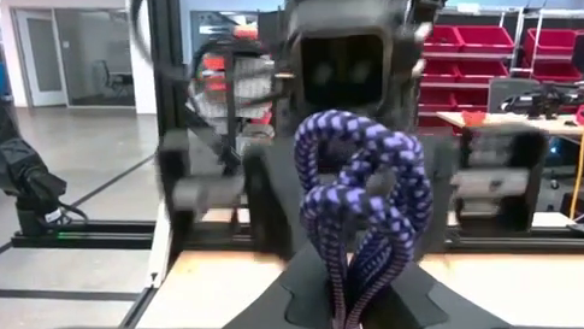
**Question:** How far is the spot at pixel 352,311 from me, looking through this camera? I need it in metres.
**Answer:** 0.090 metres.

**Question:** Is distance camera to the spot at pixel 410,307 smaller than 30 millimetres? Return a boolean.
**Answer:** False

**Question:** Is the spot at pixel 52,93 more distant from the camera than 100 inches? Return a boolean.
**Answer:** True

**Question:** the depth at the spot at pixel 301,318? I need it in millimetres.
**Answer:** 60 millimetres.

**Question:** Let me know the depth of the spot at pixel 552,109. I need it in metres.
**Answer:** 2.436 metres.

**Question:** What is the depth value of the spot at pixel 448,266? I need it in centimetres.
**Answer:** 58.3 centimetres.

